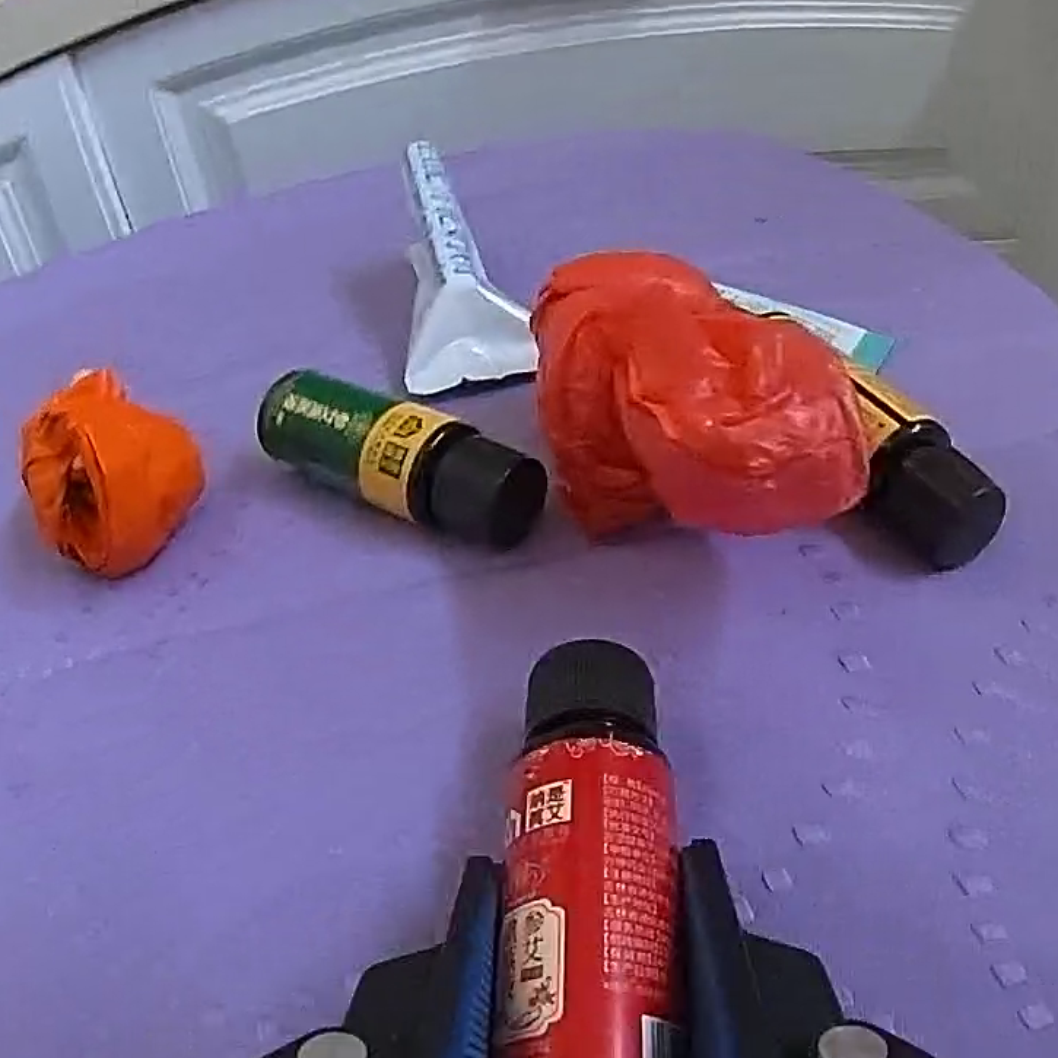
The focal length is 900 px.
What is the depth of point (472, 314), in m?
0.22
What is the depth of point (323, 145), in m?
0.56
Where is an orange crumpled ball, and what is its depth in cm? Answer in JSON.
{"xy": [110, 470], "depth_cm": 16.5}
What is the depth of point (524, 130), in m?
0.58
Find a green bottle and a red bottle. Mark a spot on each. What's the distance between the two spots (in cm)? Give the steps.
Green bottle: at (394, 448), depth: about 17.1 cm
Red bottle: at (587, 908), depth: about 10.1 cm
Offset across the image: about 8.0 cm
Depth offset = 17.1 - 10.1 = 7.0 cm
Distance = sqrt(offset across the image^2 + depth offset^2) = sqrt(8.0^2 + 7.0^2) = 10.6 cm
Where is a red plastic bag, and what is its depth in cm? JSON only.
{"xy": [693, 397], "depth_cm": 11.9}
